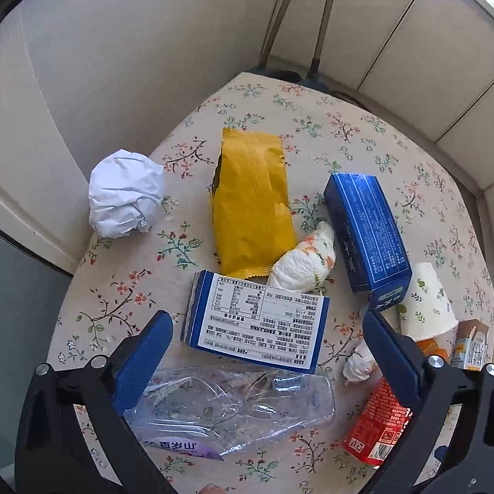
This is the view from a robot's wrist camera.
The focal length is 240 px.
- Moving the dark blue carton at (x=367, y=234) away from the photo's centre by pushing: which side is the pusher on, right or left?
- left
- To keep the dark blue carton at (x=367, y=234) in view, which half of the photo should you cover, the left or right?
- left
